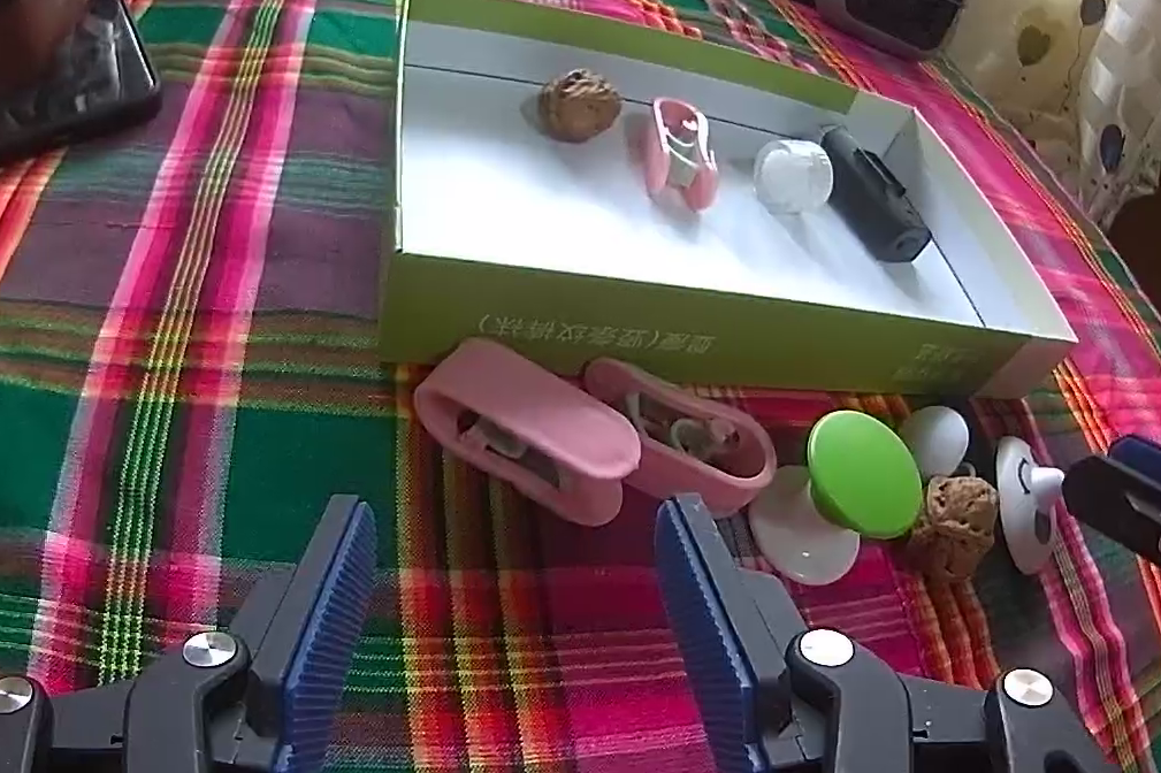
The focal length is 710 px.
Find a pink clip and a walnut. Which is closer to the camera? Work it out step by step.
Pink clip: pixel (504, 413), depth ≈ 14.1 cm
Walnut: pixel (581, 101), depth ≈ 22.8 cm
Compare the depths: 14.1 < 22.8
Closer: pink clip
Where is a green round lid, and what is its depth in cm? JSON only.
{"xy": [862, 471], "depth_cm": 14.4}
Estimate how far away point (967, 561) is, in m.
0.15
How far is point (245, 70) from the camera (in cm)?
23.6
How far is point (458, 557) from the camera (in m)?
0.14
